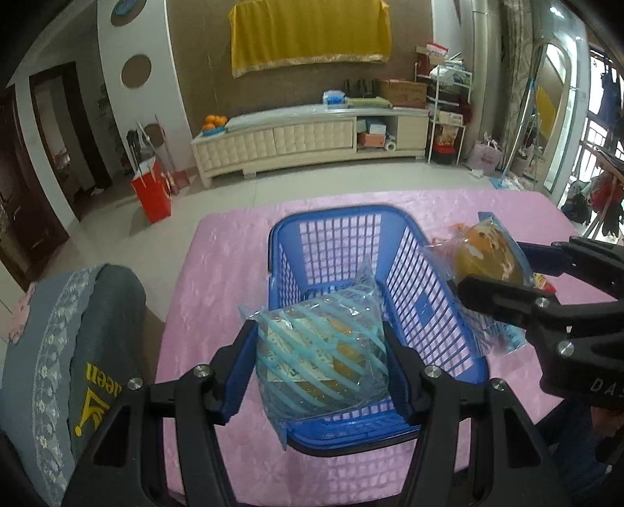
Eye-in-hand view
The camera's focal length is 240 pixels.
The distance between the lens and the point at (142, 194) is 117 cm.
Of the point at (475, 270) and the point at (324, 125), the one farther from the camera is the point at (324, 125).
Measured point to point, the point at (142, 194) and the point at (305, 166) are 115 cm apart.
